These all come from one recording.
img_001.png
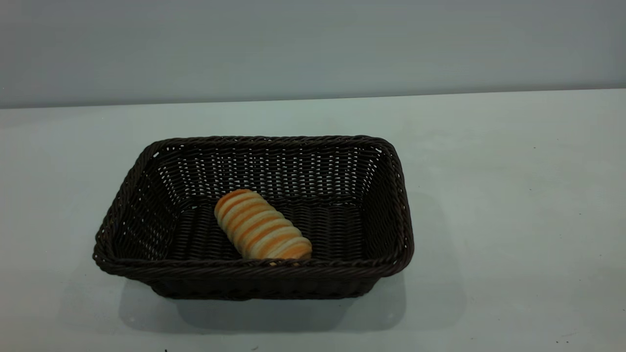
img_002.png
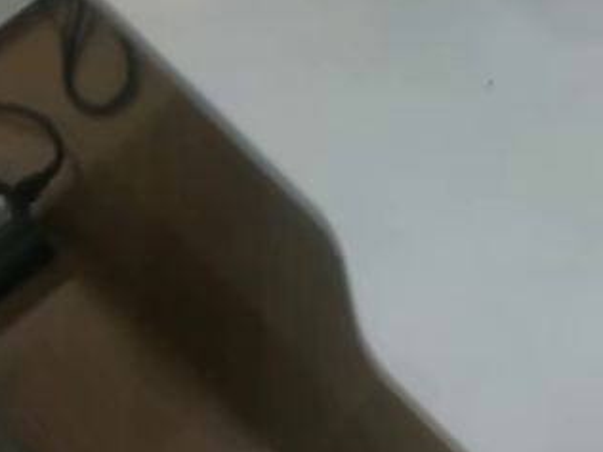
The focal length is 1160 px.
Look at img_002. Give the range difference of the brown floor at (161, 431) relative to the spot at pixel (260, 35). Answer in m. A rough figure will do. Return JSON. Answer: {"answer_m": 0.9}
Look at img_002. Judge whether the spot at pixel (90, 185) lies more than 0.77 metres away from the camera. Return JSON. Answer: {"answer": true}
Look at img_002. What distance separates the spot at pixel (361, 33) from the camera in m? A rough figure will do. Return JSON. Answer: {"answer_m": 0.4}
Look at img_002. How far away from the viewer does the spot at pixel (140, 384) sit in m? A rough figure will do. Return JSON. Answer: {"answer_m": 1.3}
